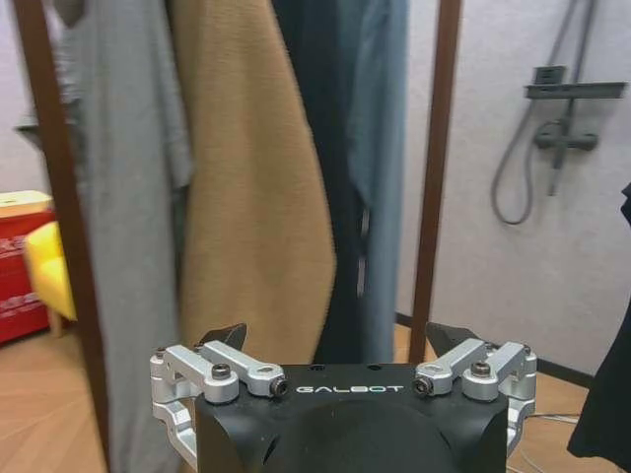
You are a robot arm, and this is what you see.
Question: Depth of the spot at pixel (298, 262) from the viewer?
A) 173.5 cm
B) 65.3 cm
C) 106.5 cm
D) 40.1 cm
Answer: D

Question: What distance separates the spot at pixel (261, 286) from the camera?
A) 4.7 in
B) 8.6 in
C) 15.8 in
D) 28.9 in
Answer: C

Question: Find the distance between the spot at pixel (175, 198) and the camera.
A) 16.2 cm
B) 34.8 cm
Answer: B

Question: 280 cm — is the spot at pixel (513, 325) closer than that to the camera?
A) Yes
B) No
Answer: A

